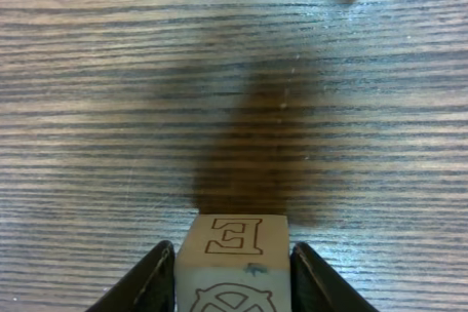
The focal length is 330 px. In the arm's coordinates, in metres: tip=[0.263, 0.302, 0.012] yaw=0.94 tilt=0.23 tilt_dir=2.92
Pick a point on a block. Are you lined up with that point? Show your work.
Block: at (232, 272)
Where the gripper would land: (230, 260)
Error right in the picture ~ 0.001 m
Error up in the picture ~ 0.003 m
Picture right, in the arm's axes = (cos(yaw), sin(yaw)) = (cos(0.94), sin(0.94)) = (0.590, 0.808)
Picture up, in the arm's axes = (-sin(yaw), cos(yaw)) = (-0.808, 0.590)
Move = error right * picture right + error up * picture up = 0.001 * (0.590, 0.808) + 0.003 * (-0.808, 0.590) = (-0.002, 0.003) m
Target = tip + move = (0.263, 0.302) + (-0.002, 0.003) = (0.261, 0.305) m
Distance to move = sqrt((-0.002)**2 + 0.003**2) = 0.004 m
Lined up (within 0.02 m)? 0.004 < 0.02, so yes
